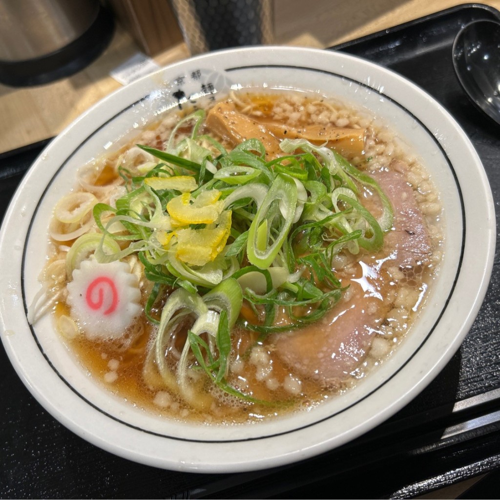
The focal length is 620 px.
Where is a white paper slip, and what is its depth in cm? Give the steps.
Location: (134, 68)
Endpoints: (112, 77), (154, 61)
Apparent size = √((154 - 112)² + (77 - 61)²) = 45 px
True size ≈ 3.0 cm
Depth = focal length · true size / apparent size = 620 · 3.0 / 45 = 41.3 cm
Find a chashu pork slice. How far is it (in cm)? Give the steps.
Location: (364, 299)
Endpoints: (312, 377), (415, 201)
Apparent size = √((415 - 312)² + (377 - 201)²) = 204 px
True size ≈ 8.4 cm
Depth = focal length · true size / apparent size = 620 · 8.4 / 204 = 25.5 cm
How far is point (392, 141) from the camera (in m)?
0.286
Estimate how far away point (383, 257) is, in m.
0.266
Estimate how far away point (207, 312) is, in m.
0.244
